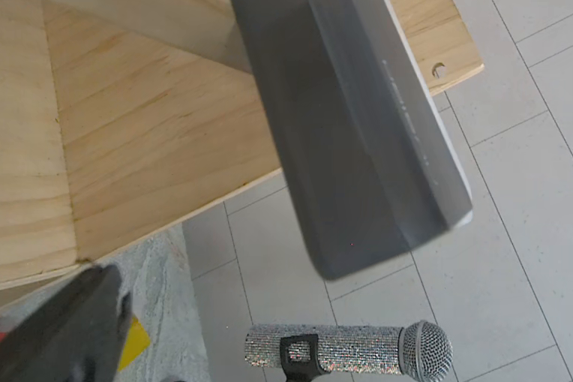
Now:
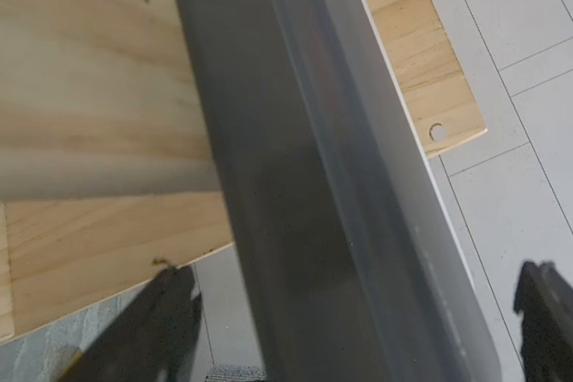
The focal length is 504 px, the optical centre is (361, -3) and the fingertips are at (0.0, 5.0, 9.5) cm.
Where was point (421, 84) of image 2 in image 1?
[423, 29]
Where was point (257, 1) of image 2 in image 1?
out of view
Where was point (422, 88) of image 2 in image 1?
[424, 32]
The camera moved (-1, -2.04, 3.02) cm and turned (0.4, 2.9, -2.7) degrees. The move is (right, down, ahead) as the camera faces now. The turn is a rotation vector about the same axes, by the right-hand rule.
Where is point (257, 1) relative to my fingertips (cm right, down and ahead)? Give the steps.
In image 1: out of view, so can't triangulate
Depth: about 8.7 cm
Right of the camera = (x - centre x) * depth / focal length = (257 - 361) * 8.7 / 504 = -1.8 cm
Down from the camera = (y - centre y) * depth / focal length = (1 - (-3)) * 8.7 / 504 = 0.1 cm
Offset = (right, down, depth) - fingertips = (-1.8, 0.1, 8.7) - (0.0, 5.0, 9.5) = (-1.8, -4.9, -0.8) cm
Between the fingers? no
